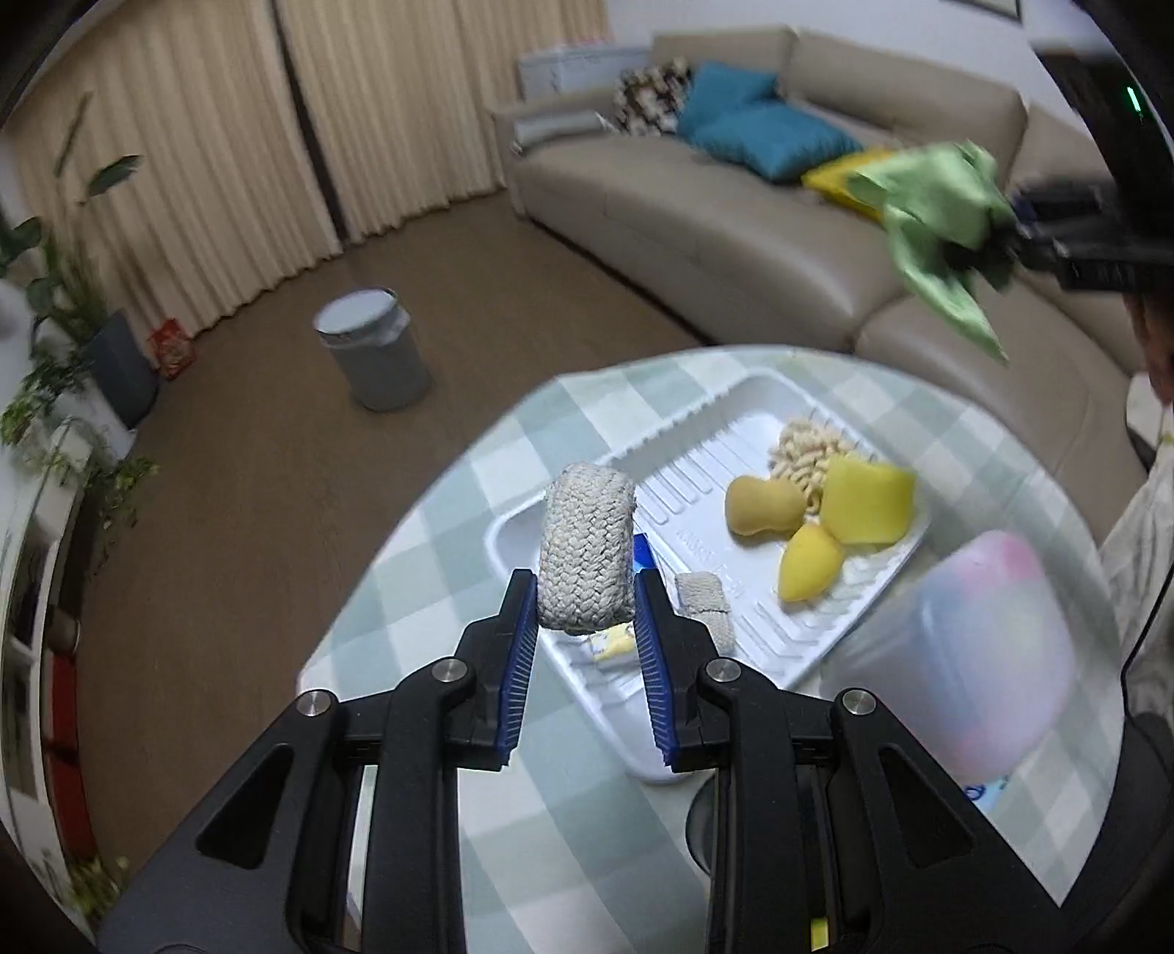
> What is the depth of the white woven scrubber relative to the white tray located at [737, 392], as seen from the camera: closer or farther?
closer
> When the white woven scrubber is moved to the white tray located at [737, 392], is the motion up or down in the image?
up
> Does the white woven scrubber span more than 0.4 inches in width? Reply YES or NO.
YES
